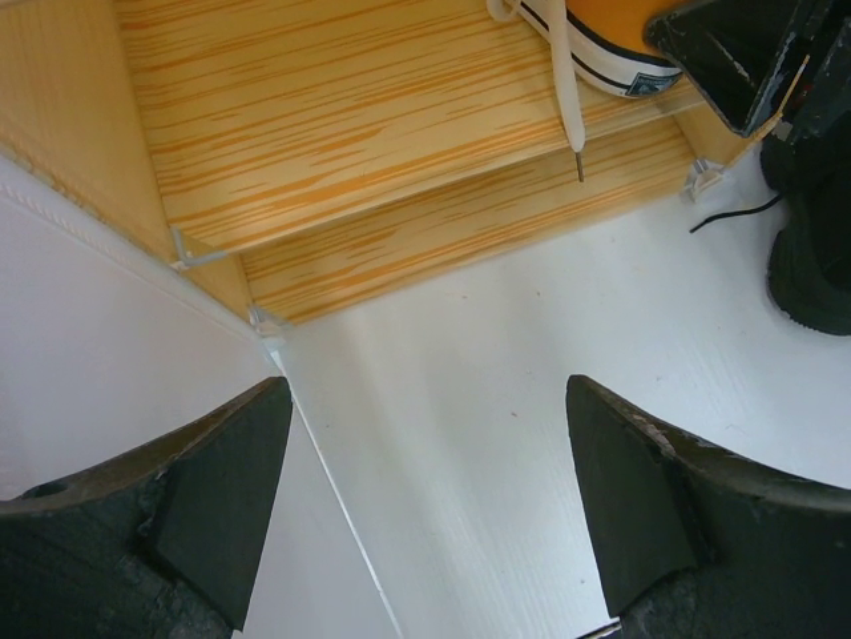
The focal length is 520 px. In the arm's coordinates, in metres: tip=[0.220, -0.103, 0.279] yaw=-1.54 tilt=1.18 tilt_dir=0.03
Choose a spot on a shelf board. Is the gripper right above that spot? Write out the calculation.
Shelf board: at (321, 272)
Where the gripper would land: (430, 443)
Error right in the picture ~ -0.089 m
Error up in the picture ~ 0.137 m
Picture right, in the arm's axes = (cos(yaw), sin(yaw)) = (cos(-1.54), sin(-1.54)) = (0.031, -1.000)
Picture up, in the arm's axes = (-sin(yaw), cos(yaw)) = (1.000, 0.031)
Move = error right * picture right + error up * picture up = -0.089 * (0.031, -1.000) + 0.137 * (1.000, 0.031) = (0.134, 0.093) m
Target = tip + move = (0.220, -0.103) + (0.134, 0.093) = (0.354, -0.010) m
Length of the move = sqrt(0.134**2 + 0.093**2) = 0.163 m
Lined up (within 0.02 m)? 0.163 >= 0.02, so no
